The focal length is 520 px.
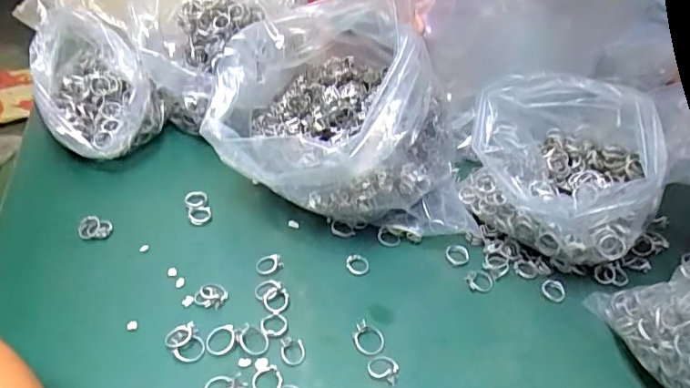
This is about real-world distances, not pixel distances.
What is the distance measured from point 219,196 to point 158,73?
0.152 m

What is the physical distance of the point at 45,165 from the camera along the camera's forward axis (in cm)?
52.6

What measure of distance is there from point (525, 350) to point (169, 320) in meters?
0.282

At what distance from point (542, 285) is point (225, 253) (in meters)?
0.283

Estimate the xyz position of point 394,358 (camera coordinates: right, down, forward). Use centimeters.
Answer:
(3.8, 12.6, 39.4)

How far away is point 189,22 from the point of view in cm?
57.3

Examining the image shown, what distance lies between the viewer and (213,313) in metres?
0.411

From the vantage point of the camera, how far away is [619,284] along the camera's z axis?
463 mm

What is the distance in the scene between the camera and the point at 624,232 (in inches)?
17.24

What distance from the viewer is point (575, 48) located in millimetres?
606

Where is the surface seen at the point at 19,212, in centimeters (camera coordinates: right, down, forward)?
(-30.5, 1.7, 48.3)

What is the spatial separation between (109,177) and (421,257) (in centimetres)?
32.8

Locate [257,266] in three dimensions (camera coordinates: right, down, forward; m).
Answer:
(-0.077, 0.064, 0.454)

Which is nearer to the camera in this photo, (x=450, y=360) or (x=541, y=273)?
(x=450, y=360)

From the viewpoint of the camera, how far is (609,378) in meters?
0.395

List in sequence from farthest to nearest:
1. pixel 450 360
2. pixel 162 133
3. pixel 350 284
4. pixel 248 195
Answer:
pixel 162 133
pixel 248 195
pixel 350 284
pixel 450 360

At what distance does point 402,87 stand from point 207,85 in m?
0.239

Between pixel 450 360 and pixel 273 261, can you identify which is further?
pixel 273 261

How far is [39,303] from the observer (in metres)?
0.417

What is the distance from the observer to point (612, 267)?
0.468 metres

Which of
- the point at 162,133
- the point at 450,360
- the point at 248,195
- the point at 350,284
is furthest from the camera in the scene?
the point at 162,133

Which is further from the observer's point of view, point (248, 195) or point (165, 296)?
point (248, 195)

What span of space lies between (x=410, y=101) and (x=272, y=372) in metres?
0.242
